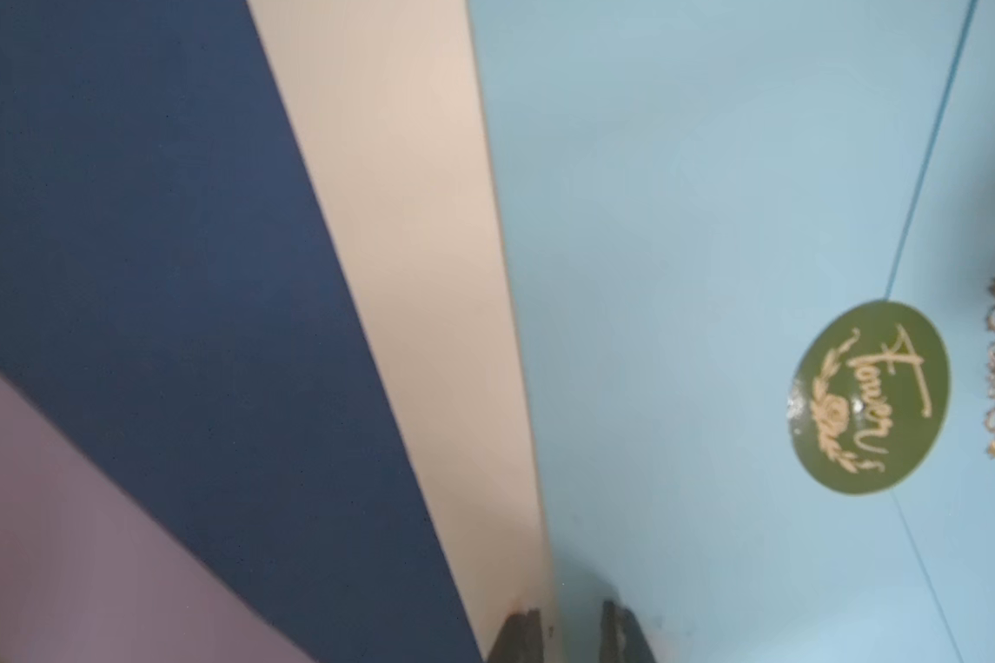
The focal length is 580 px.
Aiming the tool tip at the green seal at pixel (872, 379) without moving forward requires 5.2 cm to the right and 3.0 cm up.
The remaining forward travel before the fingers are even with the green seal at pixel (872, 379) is 2.2 cm.
